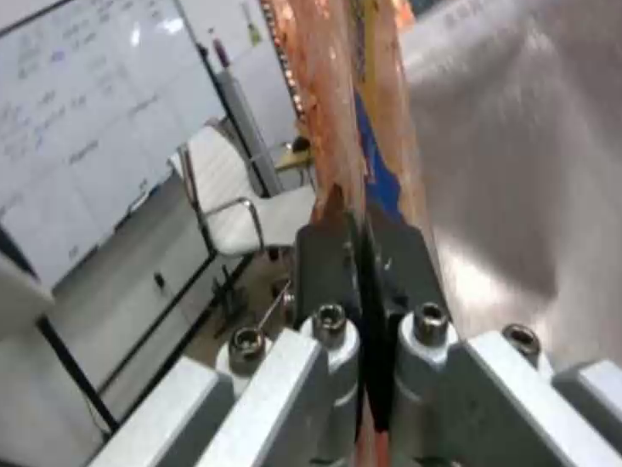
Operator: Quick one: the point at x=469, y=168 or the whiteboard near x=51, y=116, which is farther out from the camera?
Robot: The whiteboard near x=51, y=116
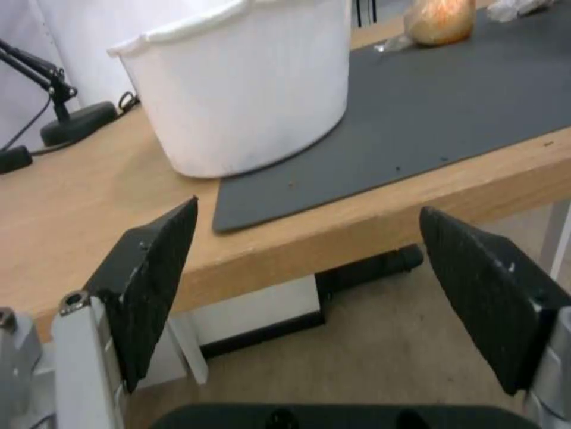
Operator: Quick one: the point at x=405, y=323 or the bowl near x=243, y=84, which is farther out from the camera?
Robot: The point at x=405, y=323
